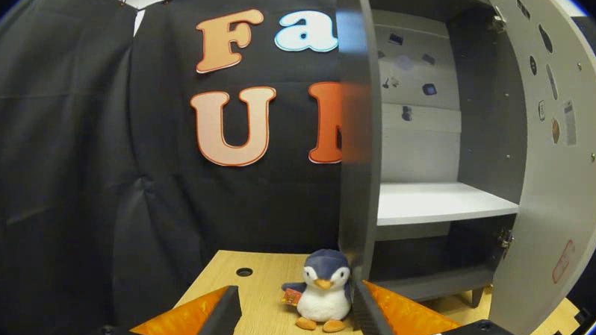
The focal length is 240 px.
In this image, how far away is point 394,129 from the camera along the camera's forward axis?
0.611 m

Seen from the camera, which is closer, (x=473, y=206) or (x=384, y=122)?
(x=473, y=206)

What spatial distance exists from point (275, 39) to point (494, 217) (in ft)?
3.099

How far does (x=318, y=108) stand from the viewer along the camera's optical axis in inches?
30.92

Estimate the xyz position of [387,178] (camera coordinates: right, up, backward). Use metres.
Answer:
(0.249, -0.033, -0.633)

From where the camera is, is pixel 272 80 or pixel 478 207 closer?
pixel 478 207

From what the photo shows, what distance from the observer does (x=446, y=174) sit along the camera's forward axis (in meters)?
0.619

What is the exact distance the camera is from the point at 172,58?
0.797m

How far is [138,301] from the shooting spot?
66.9cm

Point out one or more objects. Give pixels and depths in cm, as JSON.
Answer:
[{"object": "plush penguin", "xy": [325, 289], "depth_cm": 42.5}, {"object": "grey cabinet", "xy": [444, 133], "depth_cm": 60.2}]

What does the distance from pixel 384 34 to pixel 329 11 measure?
0.344 meters

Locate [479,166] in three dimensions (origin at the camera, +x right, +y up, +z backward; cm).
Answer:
(49.0, 1.1, -50.7)

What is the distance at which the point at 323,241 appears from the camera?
85.5 cm

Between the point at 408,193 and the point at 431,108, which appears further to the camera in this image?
the point at 431,108

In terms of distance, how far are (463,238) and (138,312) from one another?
1241 mm

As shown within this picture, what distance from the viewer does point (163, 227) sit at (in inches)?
33.06

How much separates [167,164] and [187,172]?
0.098 m

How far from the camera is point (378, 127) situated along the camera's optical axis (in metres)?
0.327
